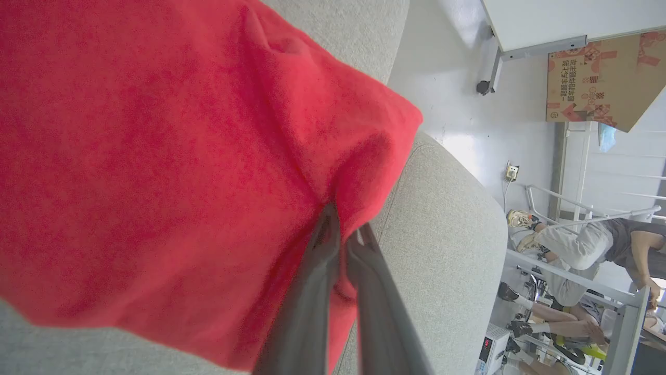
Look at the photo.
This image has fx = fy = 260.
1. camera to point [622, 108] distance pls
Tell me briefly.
From the lens, point [622, 108] is about 151.1 cm away.
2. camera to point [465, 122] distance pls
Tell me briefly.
From the lens, point [465, 122] is about 121.3 cm away.
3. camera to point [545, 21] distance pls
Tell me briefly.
From the lens, point [545, 21] is about 92.5 cm away.
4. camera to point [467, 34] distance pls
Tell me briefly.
From the lens, point [467, 34] is about 111.5 cm away.
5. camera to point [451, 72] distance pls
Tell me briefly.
From the lens, point [451, 72] is about 107.2 cm away.
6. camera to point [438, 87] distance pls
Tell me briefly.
From the lens, point [438, 87] is about 103.7 cm away.
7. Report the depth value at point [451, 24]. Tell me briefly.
The estimated depth of point [451, 24] from the camera is 104.5 cm.
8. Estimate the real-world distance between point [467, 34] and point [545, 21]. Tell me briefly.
Measured in 3D, the distance from point [467, 34] to point [545, 21] is 28.2 cm.
